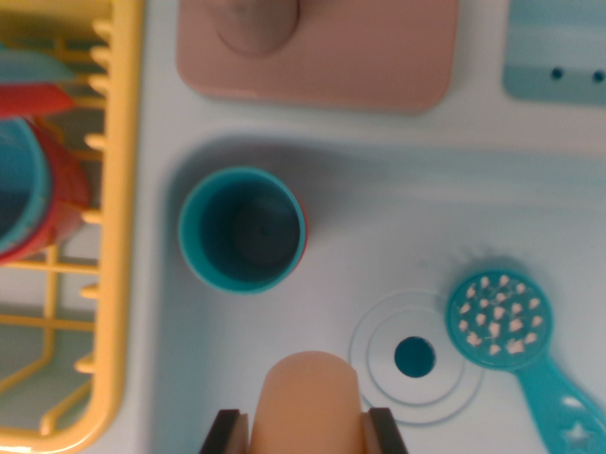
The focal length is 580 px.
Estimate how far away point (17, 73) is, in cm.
17.3
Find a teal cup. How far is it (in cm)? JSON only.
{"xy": [242, 226], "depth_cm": 24.4}
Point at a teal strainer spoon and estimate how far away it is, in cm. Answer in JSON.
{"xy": [499, 322], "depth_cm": 23.6}
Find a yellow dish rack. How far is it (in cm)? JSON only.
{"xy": [62, 23], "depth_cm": 21.2}
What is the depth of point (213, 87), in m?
0.181
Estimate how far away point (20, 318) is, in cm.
25.9
